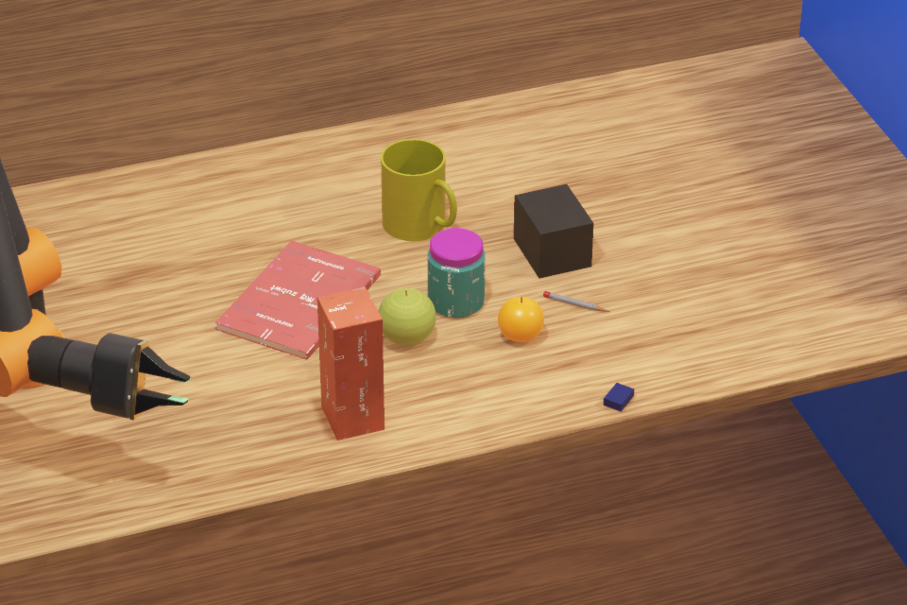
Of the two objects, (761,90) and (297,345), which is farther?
(761,90)

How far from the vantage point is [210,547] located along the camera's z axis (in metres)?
4.01

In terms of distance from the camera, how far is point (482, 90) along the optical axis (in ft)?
16.57

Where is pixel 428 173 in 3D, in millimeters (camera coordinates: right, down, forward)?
(-35, -178, 3453)

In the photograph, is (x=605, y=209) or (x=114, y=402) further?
(x=605, y=209)

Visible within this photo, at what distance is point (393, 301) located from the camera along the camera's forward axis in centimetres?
330.1

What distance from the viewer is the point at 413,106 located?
5.00 metres

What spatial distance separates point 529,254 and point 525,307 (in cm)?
17.3

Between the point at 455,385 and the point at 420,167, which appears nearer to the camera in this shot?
the point at 455,385

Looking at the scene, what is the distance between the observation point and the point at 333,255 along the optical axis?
11.386ft

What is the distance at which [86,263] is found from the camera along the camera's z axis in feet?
11.41

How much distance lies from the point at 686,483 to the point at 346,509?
1.848 feet

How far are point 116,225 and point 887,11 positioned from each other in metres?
1.16

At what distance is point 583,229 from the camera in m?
3.42

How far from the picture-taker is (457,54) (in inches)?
202.96

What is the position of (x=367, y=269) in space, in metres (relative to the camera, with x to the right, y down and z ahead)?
(-0.119, -0.045, 3.445)

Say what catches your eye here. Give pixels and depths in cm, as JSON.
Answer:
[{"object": "pen", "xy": [573, 302], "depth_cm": 340.0}, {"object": "jar", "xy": [456, 272], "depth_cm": 332.7}]

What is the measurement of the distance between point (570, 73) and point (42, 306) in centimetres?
207.0
